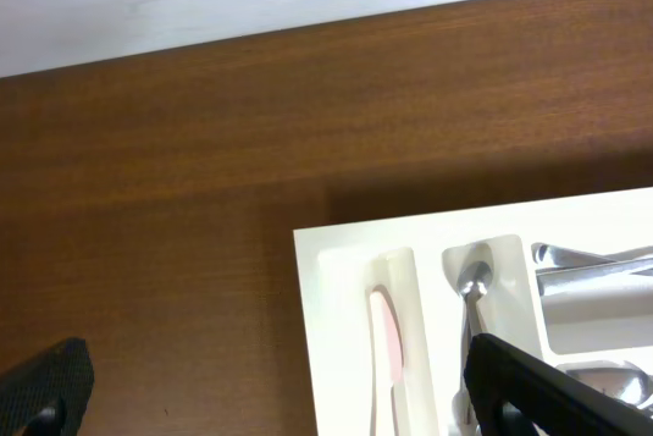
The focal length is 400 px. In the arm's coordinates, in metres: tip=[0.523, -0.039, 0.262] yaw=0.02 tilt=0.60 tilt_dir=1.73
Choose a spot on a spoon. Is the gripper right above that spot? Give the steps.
Spoon: at (618, 380)
Going straight down, the gripper lands at: (307, 296)
Gap right in the picture ≈ 0.252 m
Gap up in the picture ≈ -0.064 m
Picture right, in the arm's axes = (cos(yaw), sin(yaw)) = (cos(0.02), sin(0.02)) = (1.000, 0.020)
Picture up, in the arm's axes = (-sin(yaw), cos(yaw)) = (-0.020, 1.000)
Move = gap right · picture right + gap up · picture up = 0.252 · (1.000, 0.020) + (-0.064) · (-0.020, 1.000) = (0.253, -0.059) m
New position = tip + move = (0.523, -0.039) + (0.253, -0.059) = (0.776, -0.098) m
Distance to move = √(0.253² + (-0.059)²) = 0.260 m
Lined up (within 0.02 m)? 0.260 ≥ 0.02, so no
